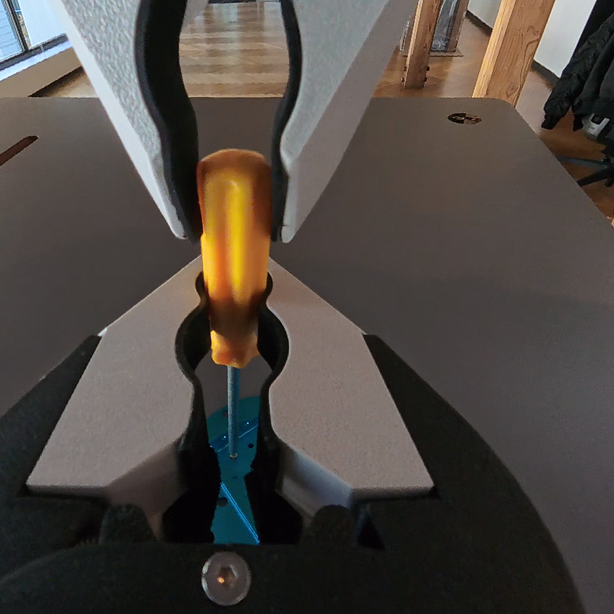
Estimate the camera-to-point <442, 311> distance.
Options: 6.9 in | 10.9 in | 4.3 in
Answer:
10.9 in
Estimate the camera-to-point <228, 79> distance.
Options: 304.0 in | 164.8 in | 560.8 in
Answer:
164.8 in
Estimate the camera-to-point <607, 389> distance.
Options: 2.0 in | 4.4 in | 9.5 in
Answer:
9.5 in
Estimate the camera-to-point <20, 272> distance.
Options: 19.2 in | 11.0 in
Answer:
11.0 in
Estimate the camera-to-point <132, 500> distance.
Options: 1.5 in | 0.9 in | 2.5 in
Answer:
2.5 in
